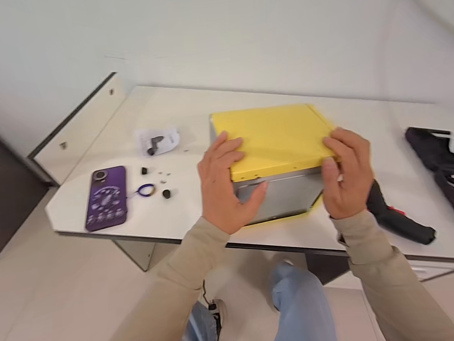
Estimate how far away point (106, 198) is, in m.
0.446
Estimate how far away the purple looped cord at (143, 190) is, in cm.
46.6
